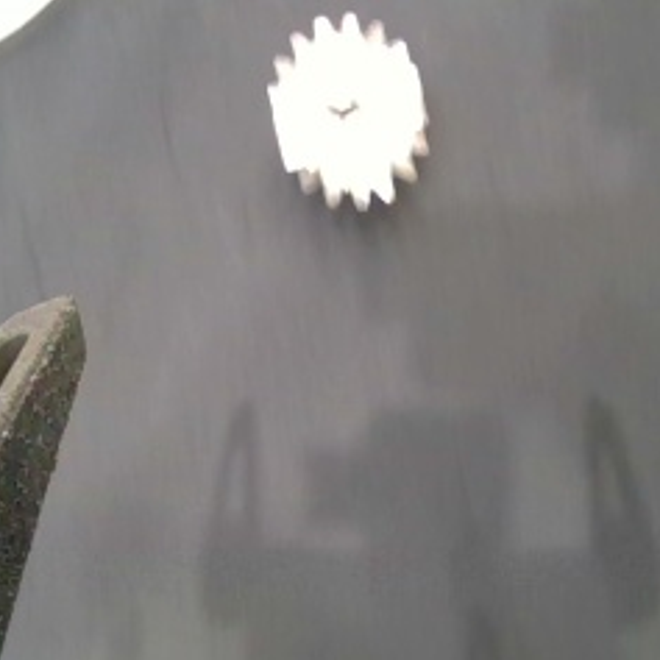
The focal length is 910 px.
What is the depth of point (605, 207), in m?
0.260
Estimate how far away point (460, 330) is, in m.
0.264
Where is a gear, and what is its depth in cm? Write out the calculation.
Position in the image: (346, 90)
Opposite edges: (333, 26), (367, 210)
Apparent size = sqrt((367 - 333)^2 + (210 - 26)^2) = 187 px
True size: about 5.5 cm
Distance from the camera = focal length * true size / apparent size = 910 * 5.5 / 187 = 26.8 cm
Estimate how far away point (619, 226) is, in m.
0.260
